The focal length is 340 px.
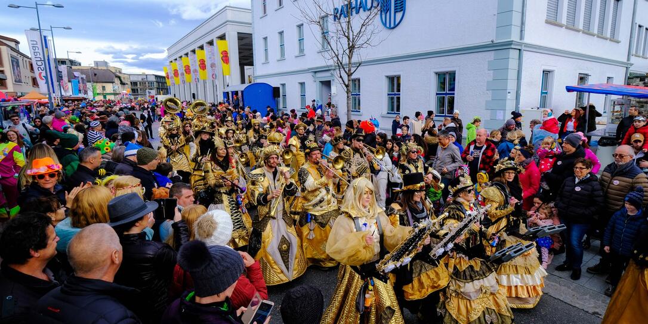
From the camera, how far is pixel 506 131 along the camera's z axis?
29.1 feet

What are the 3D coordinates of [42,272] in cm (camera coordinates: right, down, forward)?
(-200, 78, 241)

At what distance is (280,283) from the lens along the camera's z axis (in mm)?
4777

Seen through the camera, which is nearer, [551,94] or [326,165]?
[326,165]

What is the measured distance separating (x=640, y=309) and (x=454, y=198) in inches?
76.4

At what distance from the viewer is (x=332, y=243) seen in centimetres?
322

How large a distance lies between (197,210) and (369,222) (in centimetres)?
164

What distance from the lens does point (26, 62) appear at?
5247cm

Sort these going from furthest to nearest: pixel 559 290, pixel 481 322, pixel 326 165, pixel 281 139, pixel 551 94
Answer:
pixel 551 94 > pixel 281 139 > pixel 326 165 > pixel 559 290 > pixel 481 322

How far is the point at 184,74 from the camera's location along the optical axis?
148ft

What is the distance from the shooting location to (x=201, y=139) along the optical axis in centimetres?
660

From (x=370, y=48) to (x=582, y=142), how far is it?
36.0 feet

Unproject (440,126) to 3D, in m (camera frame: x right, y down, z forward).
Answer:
(3.51, -1.07, 10.31)

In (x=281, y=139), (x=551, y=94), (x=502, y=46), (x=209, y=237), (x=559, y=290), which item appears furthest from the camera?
(x=551, y=94)

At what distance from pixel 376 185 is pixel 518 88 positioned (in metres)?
7.94

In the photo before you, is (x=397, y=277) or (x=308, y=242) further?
(x=308, y=242)

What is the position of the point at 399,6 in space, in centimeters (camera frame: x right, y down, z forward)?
(314, -646, 1418)

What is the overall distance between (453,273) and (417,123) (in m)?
8.76

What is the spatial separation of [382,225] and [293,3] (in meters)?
20.6

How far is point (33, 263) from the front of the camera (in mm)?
2301

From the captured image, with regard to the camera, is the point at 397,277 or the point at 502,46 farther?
the point at 502,46

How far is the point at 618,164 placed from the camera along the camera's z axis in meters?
4.81

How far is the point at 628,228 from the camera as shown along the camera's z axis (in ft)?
13.4
